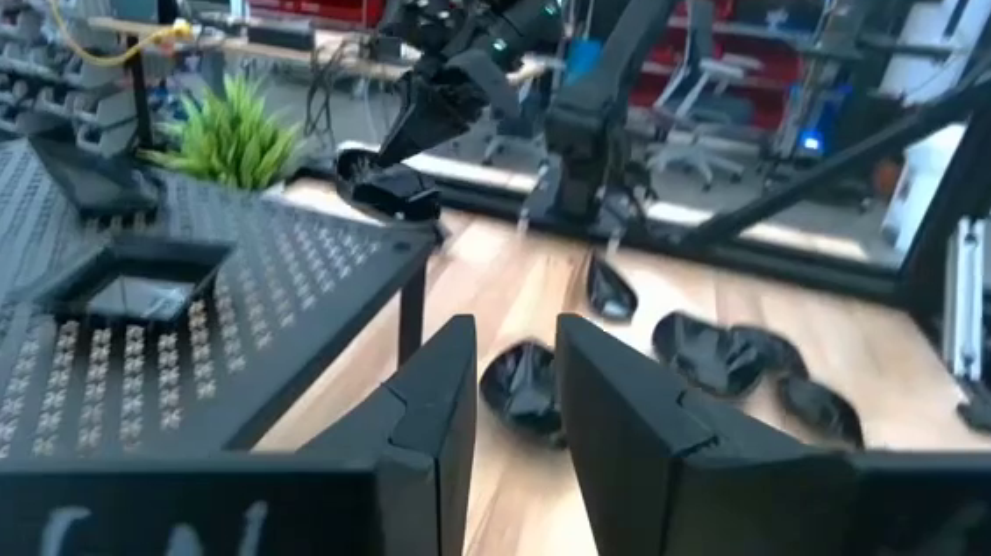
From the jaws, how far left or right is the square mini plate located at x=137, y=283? 15.8 cm to the left
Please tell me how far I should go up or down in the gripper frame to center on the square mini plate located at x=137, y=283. 4.6 cm down
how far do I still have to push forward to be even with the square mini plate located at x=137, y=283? 13.4 cm
